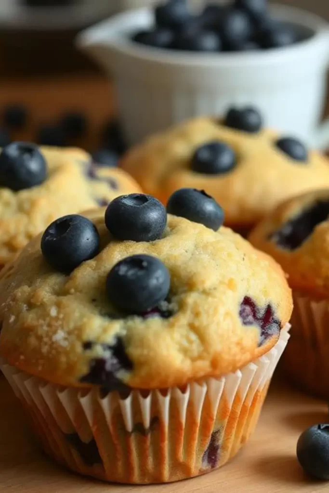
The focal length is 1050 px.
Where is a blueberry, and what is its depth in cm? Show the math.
Position in the image: (138, 284)
Opposite edges: (108, 298), (167, 270)
Span in the image = √((167 - 108)² + (298 - 270)²) = 65 px
Actual span ≈ 1.6 cm
Distance from the camera = focal length × actual span / span in the image = 1050 × 1.6 / 65 = 25.8 cm
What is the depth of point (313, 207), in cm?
32.4
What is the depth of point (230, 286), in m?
0.270
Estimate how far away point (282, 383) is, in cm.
32.4
